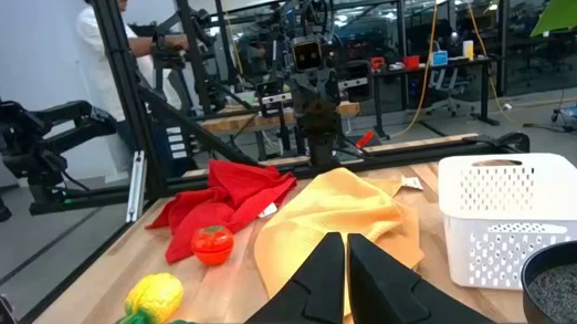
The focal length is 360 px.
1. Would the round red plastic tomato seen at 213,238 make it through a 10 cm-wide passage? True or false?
True
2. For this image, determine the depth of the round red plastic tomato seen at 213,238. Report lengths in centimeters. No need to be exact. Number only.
47
